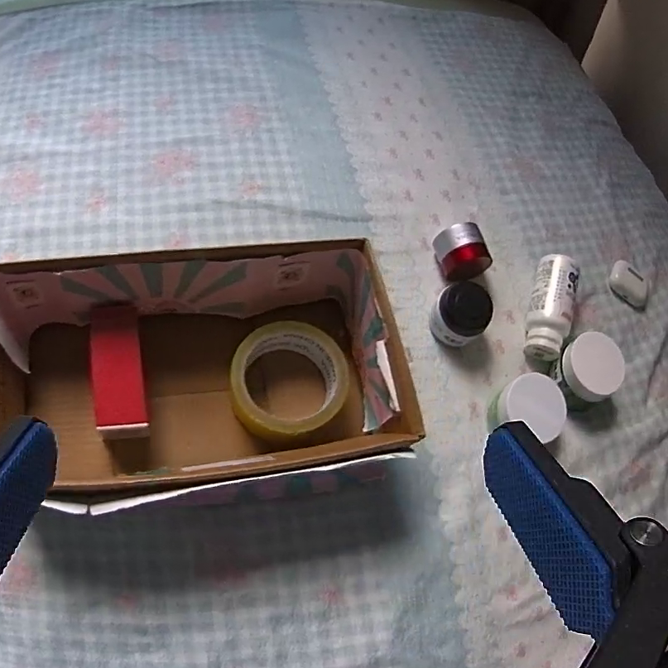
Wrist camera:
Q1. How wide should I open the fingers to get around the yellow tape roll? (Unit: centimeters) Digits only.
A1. 10

